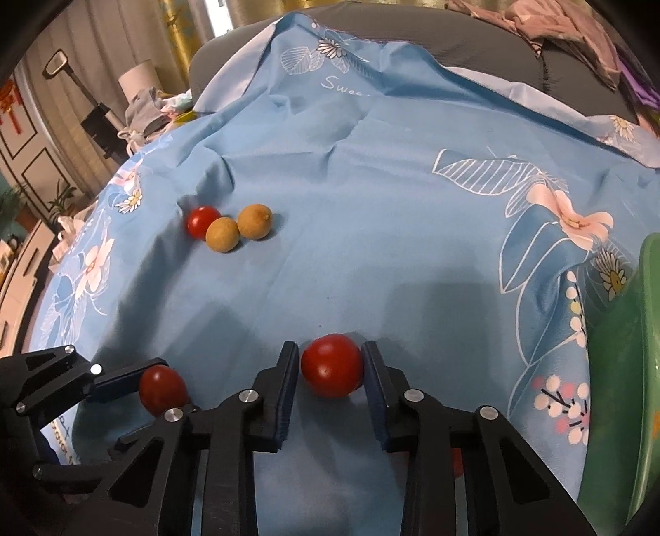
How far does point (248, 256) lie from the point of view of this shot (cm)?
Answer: Looks like 17.6 cm.
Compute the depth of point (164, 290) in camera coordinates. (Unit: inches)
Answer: That's 6.5 in.
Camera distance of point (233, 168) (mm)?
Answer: Maybe 213 mm.
